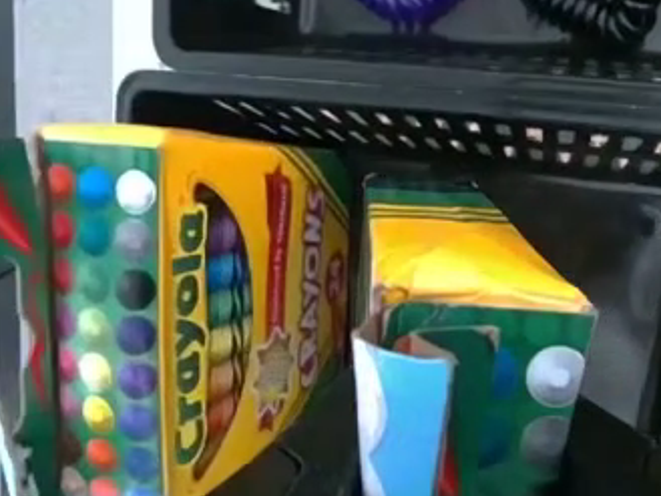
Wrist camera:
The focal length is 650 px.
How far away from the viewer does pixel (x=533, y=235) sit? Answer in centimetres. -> 18.4 centimetres.
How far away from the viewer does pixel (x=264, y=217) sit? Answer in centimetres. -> 14.5 centimetres.
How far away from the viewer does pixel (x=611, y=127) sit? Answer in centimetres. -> 12.6 centimetres.
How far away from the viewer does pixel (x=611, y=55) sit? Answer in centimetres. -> 16.4 centimetres.
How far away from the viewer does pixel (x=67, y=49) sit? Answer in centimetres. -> 142.6 centimetres.
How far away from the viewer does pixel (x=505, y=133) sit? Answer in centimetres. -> 14.7 centimetres.
